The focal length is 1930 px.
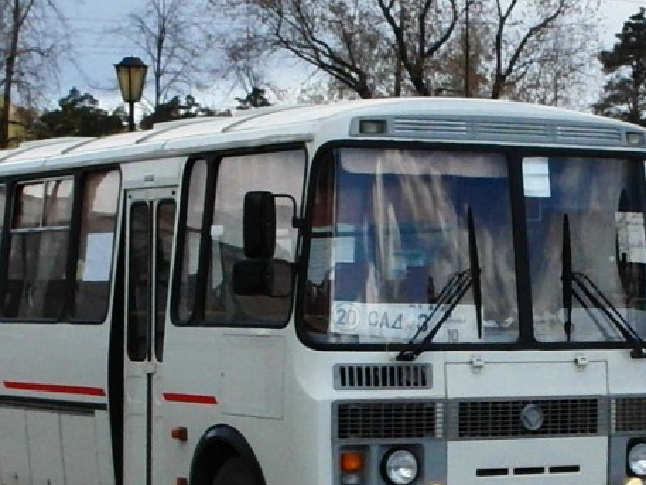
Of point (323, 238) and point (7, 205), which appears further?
point (7, 205)

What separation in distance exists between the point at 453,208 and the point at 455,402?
1102 mm

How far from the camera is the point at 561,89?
58.3 metres

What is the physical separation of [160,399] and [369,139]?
2334 millimetres

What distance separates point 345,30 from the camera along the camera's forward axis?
5749 centimetres

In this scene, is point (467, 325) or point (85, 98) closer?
point (467, 325)

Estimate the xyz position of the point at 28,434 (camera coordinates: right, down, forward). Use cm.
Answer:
(-207, 135, 1373)

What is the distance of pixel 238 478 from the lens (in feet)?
36.2

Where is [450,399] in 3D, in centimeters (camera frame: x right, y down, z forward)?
(69, 85, 1047)

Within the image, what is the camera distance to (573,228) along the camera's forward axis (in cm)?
1110

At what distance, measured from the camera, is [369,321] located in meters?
10.4

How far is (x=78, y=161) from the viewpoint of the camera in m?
13.4

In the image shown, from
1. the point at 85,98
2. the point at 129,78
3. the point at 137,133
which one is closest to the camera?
the point at 137,133

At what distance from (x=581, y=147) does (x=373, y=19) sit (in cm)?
4649

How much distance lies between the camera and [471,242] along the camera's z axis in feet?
35.2

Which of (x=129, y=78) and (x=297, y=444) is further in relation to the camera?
(x=129, y=78)

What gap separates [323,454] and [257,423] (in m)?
0.64

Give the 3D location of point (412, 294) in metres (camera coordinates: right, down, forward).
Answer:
(0.49, 0.29, 10.54)

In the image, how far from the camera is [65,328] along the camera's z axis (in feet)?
43.4

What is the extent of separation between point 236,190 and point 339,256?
46.8 inches

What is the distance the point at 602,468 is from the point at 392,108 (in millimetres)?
2360

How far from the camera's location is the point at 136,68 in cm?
2430

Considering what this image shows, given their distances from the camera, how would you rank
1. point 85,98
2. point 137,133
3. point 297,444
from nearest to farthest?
point 297,444
point 137,133
point 85,98
